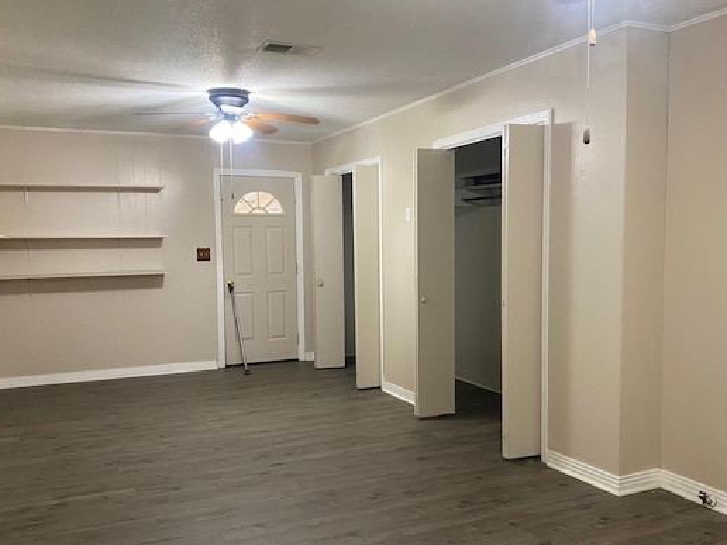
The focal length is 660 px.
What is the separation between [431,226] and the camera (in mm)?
4946

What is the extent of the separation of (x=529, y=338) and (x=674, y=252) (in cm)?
97

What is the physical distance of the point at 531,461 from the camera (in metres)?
4.05

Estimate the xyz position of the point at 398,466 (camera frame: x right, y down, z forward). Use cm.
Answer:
(21, 118, 399)

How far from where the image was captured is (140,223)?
22.3ft

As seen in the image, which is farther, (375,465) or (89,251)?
(89,251)

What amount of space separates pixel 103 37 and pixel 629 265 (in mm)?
2992

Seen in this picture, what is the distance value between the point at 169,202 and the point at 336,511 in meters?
4.46

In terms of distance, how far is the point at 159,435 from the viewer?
4.72 metres

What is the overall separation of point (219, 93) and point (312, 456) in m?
2.57

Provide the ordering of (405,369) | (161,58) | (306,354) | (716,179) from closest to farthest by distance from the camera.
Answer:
1. (716,179)
2. (161,58)
3. (405,369)
4. (306,354)

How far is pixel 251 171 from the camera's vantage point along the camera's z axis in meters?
7.26

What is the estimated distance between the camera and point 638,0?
3.07 meters

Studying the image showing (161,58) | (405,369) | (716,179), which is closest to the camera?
(716,179)

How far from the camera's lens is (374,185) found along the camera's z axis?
5986 mm

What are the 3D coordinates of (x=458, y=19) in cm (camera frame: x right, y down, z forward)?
(47, -125, 330)

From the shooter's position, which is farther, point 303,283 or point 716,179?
point 303,283

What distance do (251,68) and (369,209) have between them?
2.11 m

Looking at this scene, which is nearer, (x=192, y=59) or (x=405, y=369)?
(x=192, y=59)

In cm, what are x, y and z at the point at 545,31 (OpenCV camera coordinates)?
(96, -126, 351)

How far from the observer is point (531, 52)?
12.9ft

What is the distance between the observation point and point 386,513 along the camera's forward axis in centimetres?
333

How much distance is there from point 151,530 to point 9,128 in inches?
181
